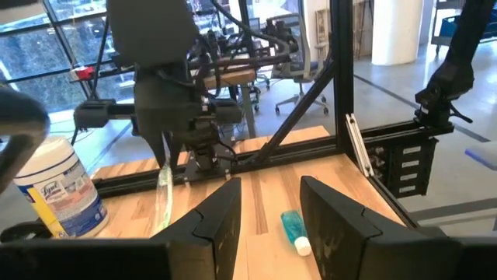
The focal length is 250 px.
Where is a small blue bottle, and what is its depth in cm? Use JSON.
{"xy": [292, 220], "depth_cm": 45.1}
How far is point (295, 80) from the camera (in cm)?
286.2
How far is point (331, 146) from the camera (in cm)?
66.4
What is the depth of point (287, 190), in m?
0.56
